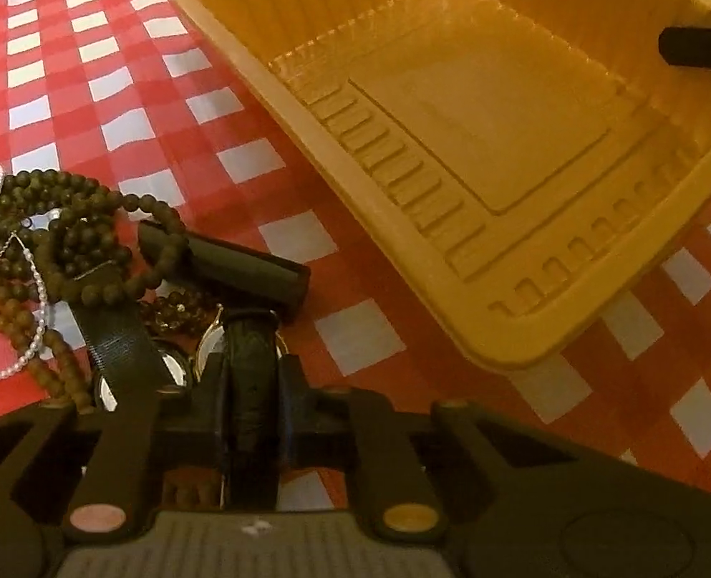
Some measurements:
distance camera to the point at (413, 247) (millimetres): 157
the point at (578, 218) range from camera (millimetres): 225
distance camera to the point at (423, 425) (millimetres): 95
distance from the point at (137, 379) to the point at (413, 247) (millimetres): 97
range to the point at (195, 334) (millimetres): 195
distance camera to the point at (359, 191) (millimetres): 169
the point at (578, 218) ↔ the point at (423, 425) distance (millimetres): 167
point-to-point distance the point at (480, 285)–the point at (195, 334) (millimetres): 115
